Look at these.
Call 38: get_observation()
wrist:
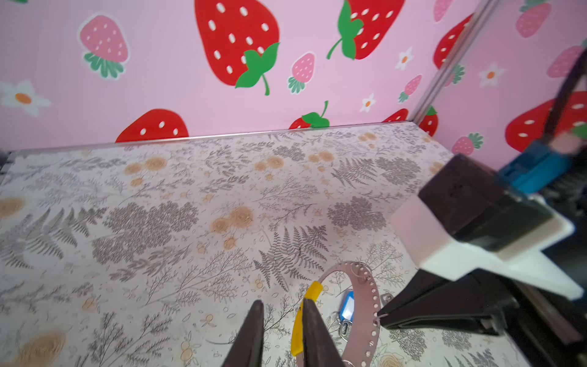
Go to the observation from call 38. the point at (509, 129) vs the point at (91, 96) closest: The point at (91, 96)
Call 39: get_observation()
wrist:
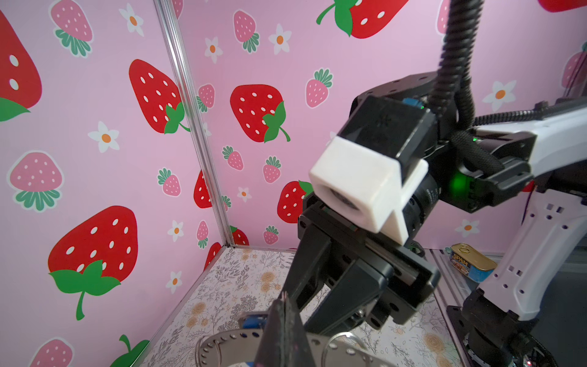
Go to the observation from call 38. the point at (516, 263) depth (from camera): 9.0 centimetres
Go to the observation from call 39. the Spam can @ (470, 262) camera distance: 56.6 centimetres
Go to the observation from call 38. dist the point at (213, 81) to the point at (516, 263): 53.7 centimetres
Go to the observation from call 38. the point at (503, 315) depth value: 12.5 centimetres
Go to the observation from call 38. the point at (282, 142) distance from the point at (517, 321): 50.1 centimetres
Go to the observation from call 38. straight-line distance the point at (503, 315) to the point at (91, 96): 63.6 centimetres
